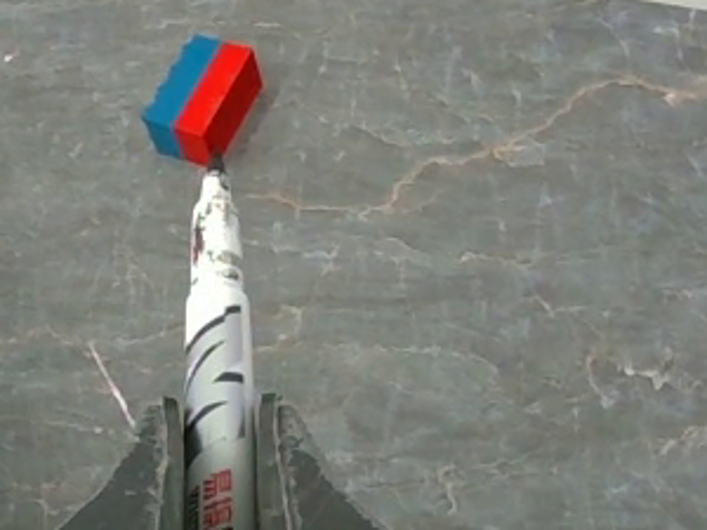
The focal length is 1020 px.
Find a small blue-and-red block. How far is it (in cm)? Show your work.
Position in the image: (206, 95)
Opposite edges: (170, 156), (238, 43)
Span in the image = sqrt((238 - 170)^2 + (156 - 43)^2) = 132 px
Real span ≈ 7.4 cm
Distance from the camera = focal length * real span / span in the image = 1020 * 7.4 / 132 = 57.2 cm
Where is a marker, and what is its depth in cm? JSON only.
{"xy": [227, 502], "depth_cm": 10.4}
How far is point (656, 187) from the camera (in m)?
0.517
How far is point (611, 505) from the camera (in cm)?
44.9
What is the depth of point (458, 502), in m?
0.463
